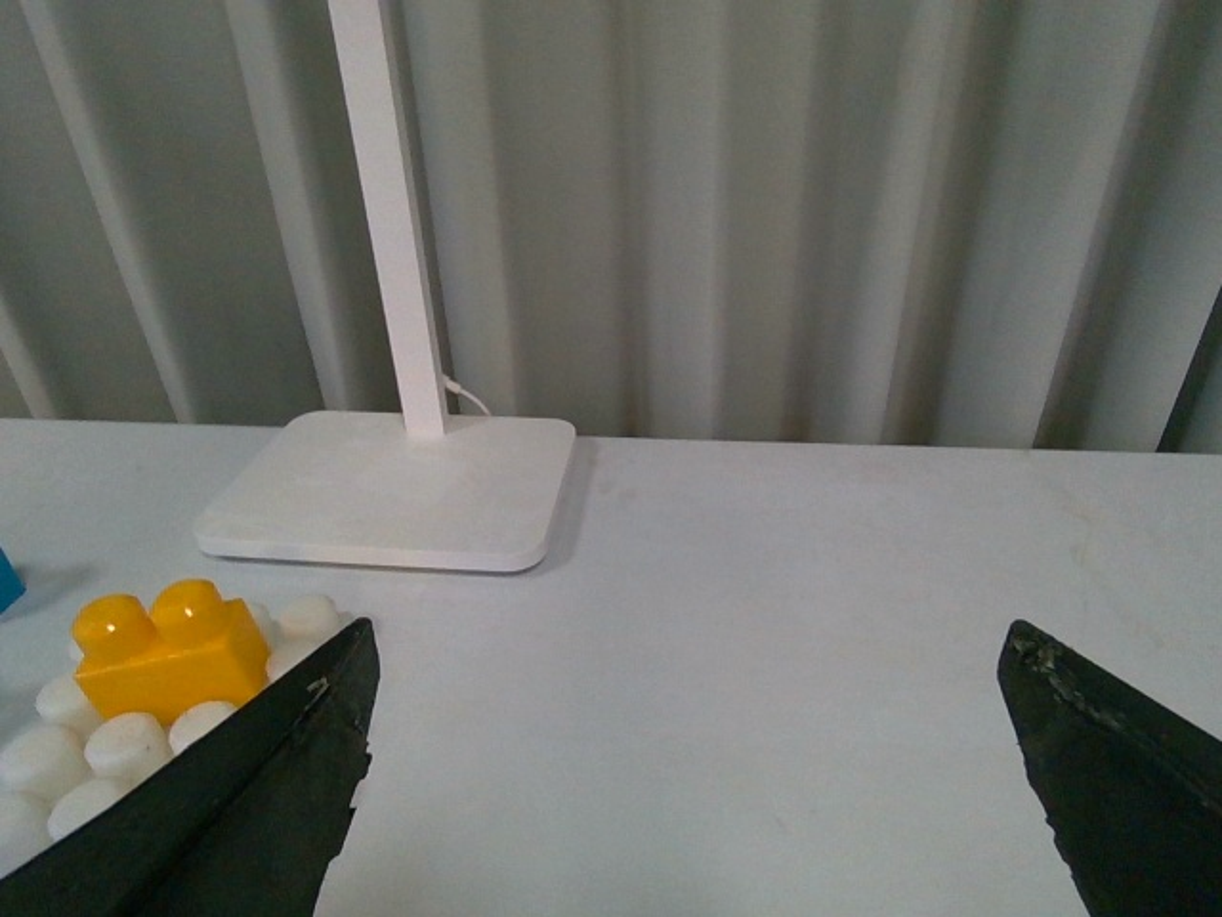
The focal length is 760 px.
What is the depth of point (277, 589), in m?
0.417
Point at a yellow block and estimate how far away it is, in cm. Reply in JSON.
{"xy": [176, 658], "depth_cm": 28.8}
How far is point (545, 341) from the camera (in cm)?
59.7
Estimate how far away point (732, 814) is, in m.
0.293
